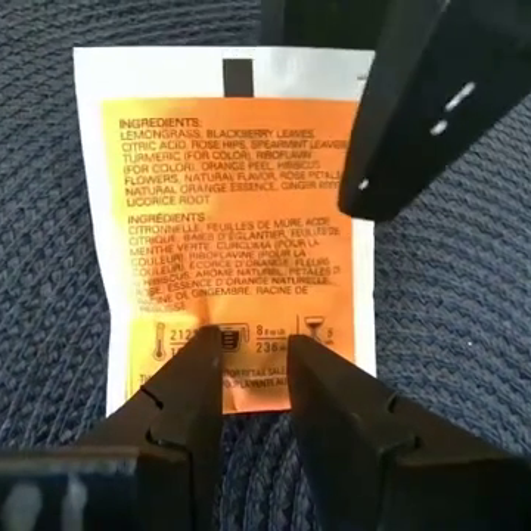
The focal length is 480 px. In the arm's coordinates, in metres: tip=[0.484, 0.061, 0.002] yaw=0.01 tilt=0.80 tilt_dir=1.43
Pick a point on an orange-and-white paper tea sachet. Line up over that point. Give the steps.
Orange-and-white paper tea sachet: pixel (232, 242)
Where the gripper would land: (257, 353)
Gap right in the picture ≈ -0.008 m
Gap up in the picture ≈ 0.020 m
Picture right, in the arm's axes = (cos(yaw), sin(yaw)) = (cos(0.01), sin(0.01)) = (1.000, 0.010)
Picture up, in the arm's axes = (-sin(yaw), cos(yaw)) = (-0.010, 1.000)
Move = gap right × picture right + gap up × picture up = -0.008 × (1.000, 0.010) + 0.020 × (-0.010, 1.000) = (-0.008, 0.020) m
Goal = tip + move = (0.484, 0.061) + (-0.008, 0.020) = (0.476, 0.081) m
Length of the move = √((-0.008)² + 0.020²) = 0.022 m
Lined up already (within 0.02 m)? 0.022 ≥ 0.02, so no
